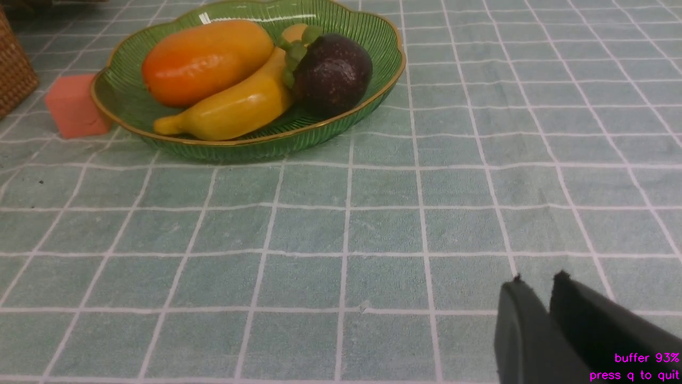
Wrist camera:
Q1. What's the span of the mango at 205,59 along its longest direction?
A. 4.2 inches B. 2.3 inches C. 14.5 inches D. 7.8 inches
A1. A. 4.2 inches

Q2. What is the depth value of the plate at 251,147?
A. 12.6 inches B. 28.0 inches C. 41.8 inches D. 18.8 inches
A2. A. 12.6 inches

